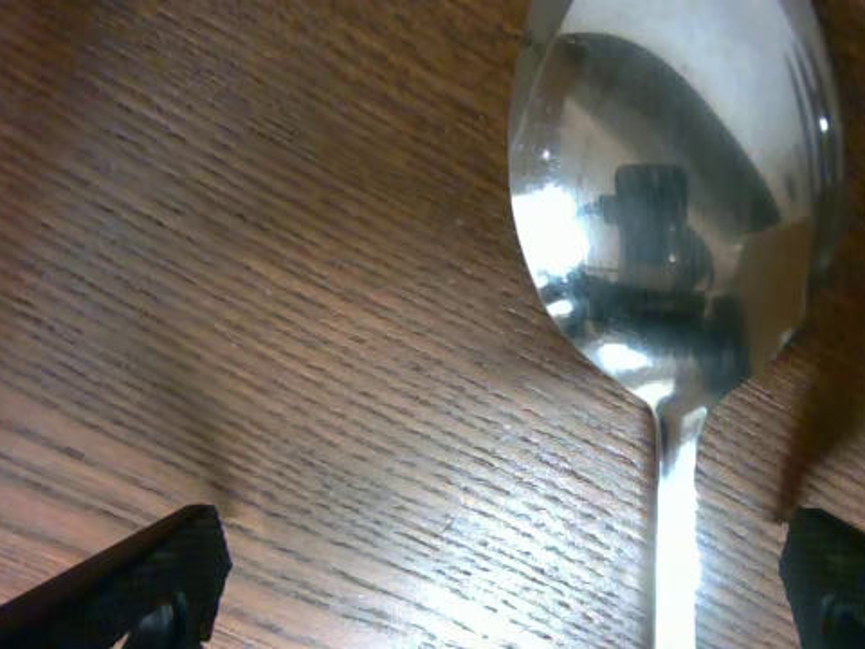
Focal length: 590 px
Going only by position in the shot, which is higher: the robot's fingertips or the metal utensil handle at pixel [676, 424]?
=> The metal utensil handle at pixel [676, 424] is higher in the shot.
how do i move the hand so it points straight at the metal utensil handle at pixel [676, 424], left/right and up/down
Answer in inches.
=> 1.1 in to the right and 0.7 in up, roughly.
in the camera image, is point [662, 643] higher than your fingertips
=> No.
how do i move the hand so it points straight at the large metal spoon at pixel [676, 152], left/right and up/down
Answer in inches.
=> 0.9 in to the right and 2.3 in up, roughly.
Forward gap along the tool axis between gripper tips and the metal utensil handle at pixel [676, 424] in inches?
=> 0.2 in or so.
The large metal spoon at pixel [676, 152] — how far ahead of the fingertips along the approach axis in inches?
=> 0.3 in forward.
